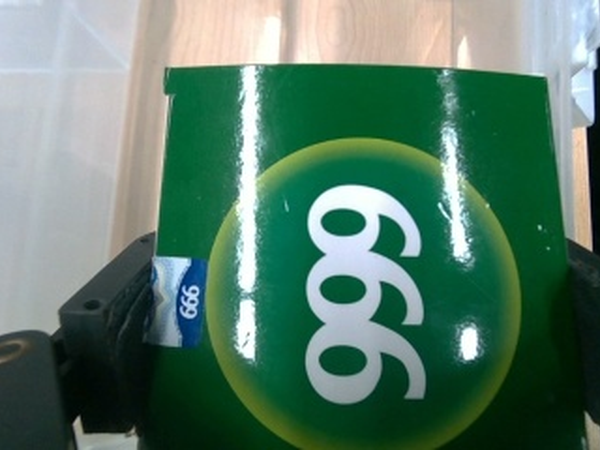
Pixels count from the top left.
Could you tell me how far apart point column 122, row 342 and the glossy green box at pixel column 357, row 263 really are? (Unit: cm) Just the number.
4.2
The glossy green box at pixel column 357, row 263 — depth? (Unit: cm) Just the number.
7.3
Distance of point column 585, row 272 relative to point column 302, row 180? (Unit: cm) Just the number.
5.3
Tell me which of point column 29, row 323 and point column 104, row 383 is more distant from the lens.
point column 29, row 323
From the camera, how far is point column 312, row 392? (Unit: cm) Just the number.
7.1
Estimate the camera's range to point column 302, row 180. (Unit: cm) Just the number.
7.5
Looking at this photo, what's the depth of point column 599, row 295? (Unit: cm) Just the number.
6.8
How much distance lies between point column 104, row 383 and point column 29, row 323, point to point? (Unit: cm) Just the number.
20.0
